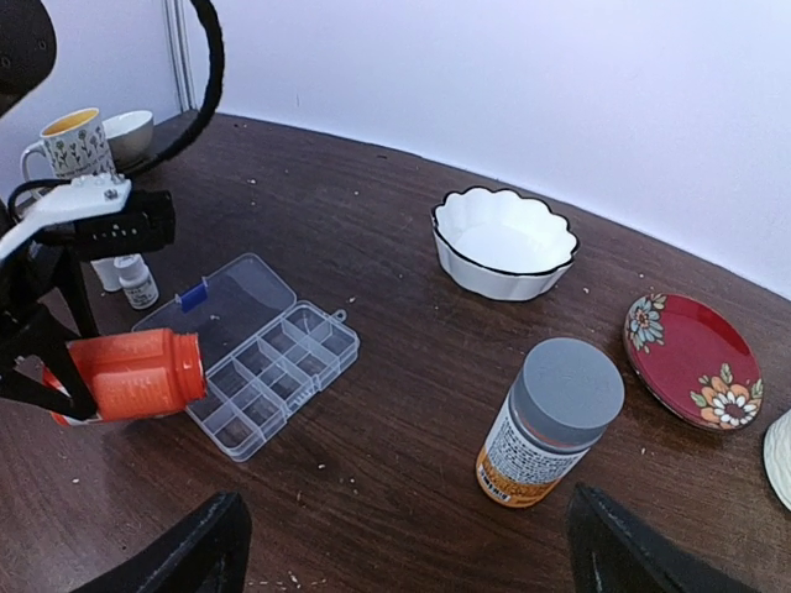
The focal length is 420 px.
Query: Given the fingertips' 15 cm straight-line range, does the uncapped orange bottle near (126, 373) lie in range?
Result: no
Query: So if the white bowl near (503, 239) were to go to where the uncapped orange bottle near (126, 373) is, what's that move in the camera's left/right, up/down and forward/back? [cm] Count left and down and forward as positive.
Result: (26.2, 10.2, -22.1)
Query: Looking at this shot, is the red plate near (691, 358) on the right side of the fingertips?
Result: yes
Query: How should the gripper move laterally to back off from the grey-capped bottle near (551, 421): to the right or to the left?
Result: left
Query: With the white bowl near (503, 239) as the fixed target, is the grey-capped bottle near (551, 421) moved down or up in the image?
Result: up
